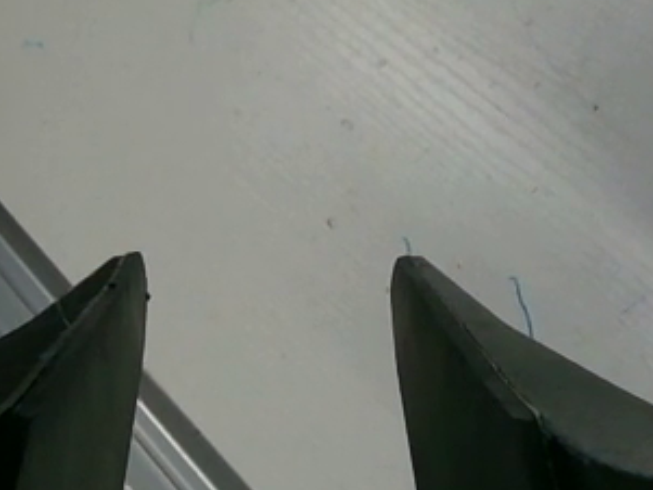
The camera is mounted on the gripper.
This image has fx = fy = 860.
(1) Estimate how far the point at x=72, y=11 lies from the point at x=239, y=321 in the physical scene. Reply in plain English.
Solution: Measured point to point, the point at x=239, y=321 and the point at x=72, y=11 are 15.9 cm apart.
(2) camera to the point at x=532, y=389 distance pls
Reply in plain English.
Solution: The point at x=532, y=389 sits 8.9 cm from the camera.
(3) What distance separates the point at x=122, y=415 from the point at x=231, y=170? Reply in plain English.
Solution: The 3D distance between the point at x=122, y=415 and the point at x=231, y=170 comes to 21.0 cm.
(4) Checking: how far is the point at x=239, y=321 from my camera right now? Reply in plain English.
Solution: The z-distance from the camera to the point at x=239, y=321 is 33.9 cm.
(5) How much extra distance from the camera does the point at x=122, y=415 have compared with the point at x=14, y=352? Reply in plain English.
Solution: The point at x=122, y=415 is farther from the camera than the point at x=14, y=352 by 3.1 cm.
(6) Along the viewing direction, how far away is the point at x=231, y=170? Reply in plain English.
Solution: The depth at the point at x=231, y=170 is 33.0 cm.
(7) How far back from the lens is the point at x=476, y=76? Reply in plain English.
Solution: Seen from the camera, the point at x=476, y=76 lies at a depth of 26.6 cm.
